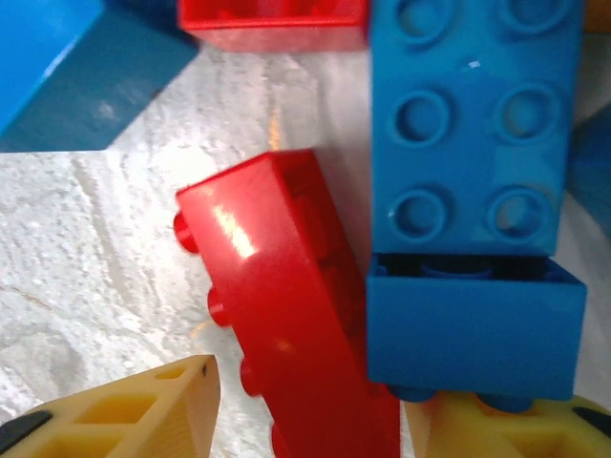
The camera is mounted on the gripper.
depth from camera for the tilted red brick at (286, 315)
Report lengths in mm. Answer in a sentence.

The depth of the tilted red brick at (286, 315) is 70 millimeters.

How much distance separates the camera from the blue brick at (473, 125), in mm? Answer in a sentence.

Along the camera's viewing axis, the blue brick at (473, 125) is 60 millimeters out.

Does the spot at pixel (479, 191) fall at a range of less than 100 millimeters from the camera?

Yes

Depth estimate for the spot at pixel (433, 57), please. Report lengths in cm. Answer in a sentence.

The camera sees the spot at pixel (433, 57) at a depth of 6.0 centimeters.

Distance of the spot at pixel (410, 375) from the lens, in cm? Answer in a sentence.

Looking through the camera, the spot at pixel (410, 375) is about 6.1 centimeters away.

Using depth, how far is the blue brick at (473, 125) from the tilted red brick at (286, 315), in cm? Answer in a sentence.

The straight-line distance between the blue brick at (473, 125) and the tilted red brick at (286, 315) is 4.6 centimeters.

